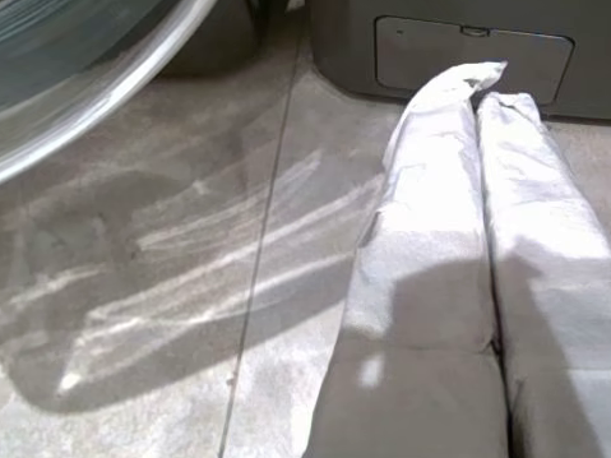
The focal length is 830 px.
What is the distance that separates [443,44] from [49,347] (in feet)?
1.37

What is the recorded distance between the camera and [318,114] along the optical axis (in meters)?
0.79

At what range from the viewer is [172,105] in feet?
2.65

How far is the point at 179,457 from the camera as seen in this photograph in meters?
0.69

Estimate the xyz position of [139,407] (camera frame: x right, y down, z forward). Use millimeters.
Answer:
(-132, 143, 709)

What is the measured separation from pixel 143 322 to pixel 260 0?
0.996 feet

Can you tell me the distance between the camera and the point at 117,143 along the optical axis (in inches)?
31.37

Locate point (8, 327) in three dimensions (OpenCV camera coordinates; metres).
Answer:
(-0.248, 0.081, 0.743)

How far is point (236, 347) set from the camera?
72.0 centimetres

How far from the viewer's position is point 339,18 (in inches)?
26.70

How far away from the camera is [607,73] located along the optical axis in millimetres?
670

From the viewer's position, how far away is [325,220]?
0.75m

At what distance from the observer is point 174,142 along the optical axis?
31.21 inches

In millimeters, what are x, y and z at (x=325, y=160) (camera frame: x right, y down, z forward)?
(21, -65, 774)
